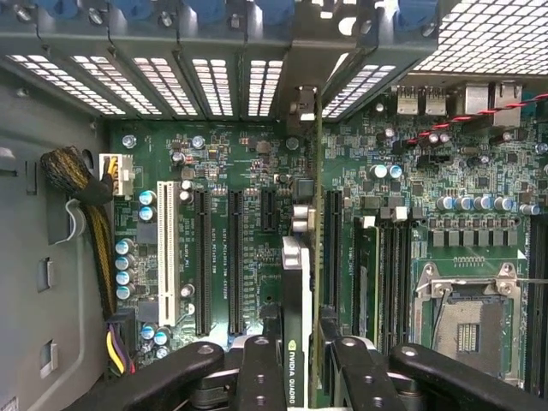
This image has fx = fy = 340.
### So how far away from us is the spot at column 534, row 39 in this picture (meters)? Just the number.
0.143

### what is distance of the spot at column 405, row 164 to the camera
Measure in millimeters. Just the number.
219

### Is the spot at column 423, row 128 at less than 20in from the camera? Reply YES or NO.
YES

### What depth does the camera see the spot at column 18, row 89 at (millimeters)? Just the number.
130

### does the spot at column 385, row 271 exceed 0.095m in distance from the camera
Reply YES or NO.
YES

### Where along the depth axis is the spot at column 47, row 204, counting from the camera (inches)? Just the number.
5.9

